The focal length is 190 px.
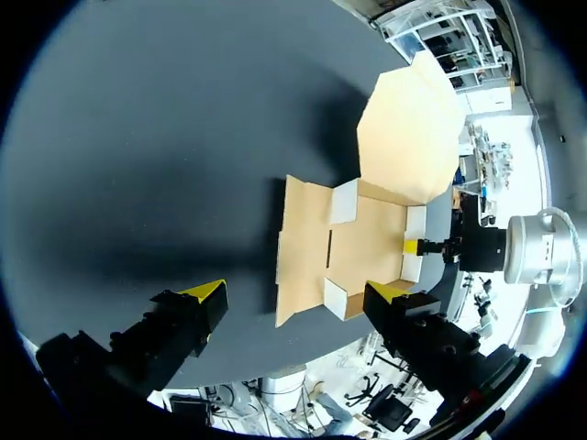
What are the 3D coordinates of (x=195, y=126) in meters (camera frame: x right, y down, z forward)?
(-0.084, -0.075, 0.136)

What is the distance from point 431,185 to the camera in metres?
0.249

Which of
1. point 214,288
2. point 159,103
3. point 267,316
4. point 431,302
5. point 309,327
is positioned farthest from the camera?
point 309,327

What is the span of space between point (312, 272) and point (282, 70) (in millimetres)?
232

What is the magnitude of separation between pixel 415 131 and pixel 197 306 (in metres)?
0.237

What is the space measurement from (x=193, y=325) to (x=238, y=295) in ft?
0.330

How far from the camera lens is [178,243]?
0.440 ft

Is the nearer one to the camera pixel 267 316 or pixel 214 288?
pixel 214 288

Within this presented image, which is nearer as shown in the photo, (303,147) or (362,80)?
(303,147)

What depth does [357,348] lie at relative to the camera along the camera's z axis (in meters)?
1.571

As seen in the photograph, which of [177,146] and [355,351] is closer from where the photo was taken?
[177,146]

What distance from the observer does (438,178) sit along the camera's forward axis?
24.3 centimetres

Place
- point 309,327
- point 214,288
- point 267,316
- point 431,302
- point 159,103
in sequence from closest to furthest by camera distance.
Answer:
point 431,302, point 214,288, point 159,103, point 267,316, point 309,327

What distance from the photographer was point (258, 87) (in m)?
0.163

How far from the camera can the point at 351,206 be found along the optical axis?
0.183 metres

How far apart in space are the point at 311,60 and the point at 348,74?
0.239ft

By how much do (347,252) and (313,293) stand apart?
66mm

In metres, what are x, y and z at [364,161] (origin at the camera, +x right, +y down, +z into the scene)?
(0.067, -0.052, 0.175)

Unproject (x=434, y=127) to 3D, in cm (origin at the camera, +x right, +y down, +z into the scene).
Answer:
(16.6, -10.4, 17.1)

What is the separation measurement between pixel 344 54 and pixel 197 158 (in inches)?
11.22

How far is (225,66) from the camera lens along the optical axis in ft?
0.467

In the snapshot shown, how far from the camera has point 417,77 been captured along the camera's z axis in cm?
12.3

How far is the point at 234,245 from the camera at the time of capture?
16.0 cm
